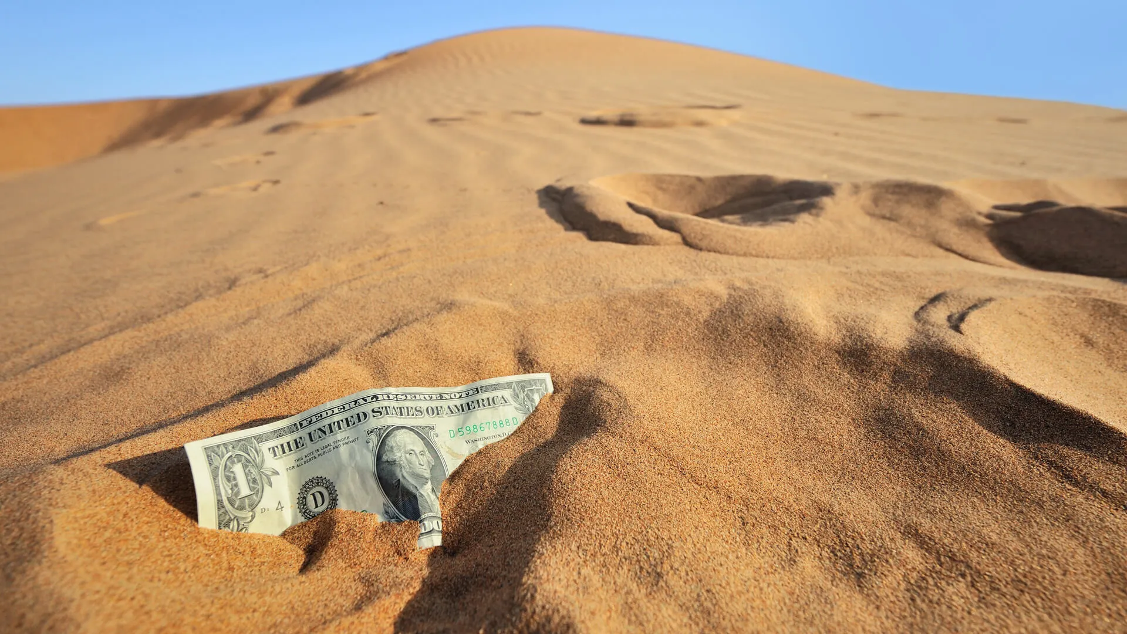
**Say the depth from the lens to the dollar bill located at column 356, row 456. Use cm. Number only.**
25.9

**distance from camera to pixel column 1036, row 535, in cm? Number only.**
22.5

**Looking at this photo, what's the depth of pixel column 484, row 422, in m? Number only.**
0.286

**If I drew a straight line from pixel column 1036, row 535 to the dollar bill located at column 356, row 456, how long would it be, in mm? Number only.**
237

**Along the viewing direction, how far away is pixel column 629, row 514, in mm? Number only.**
238

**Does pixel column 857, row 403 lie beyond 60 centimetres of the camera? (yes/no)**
no

